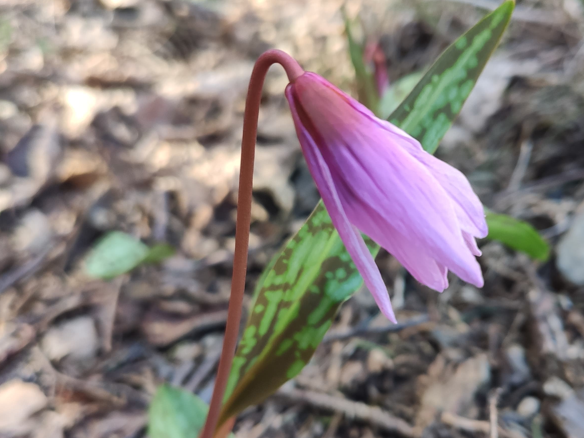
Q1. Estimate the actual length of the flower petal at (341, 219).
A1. 1.2 in

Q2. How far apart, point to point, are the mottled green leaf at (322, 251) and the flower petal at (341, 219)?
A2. 0.8 in

